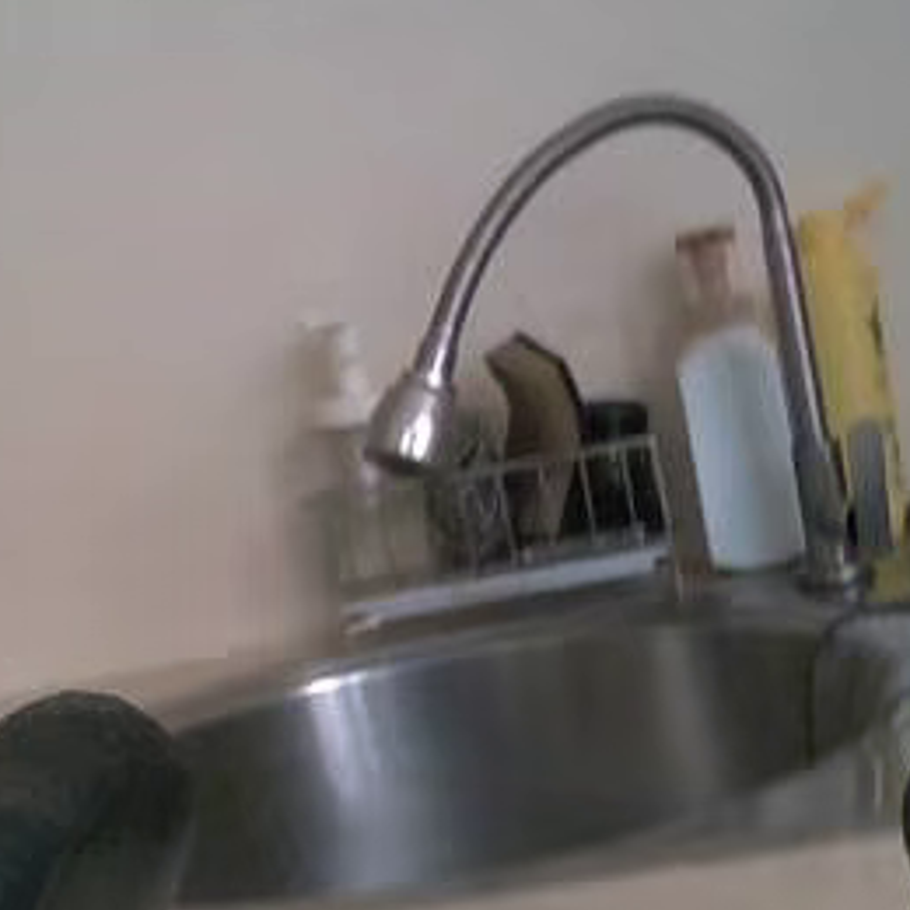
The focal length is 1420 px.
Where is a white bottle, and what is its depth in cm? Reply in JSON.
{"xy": [726, 365], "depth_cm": 75.8}
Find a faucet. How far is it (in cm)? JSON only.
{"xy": [418, 418], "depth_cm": 58.6}
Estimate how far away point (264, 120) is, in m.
0.824
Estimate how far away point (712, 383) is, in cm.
76.0
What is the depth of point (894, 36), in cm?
80.1
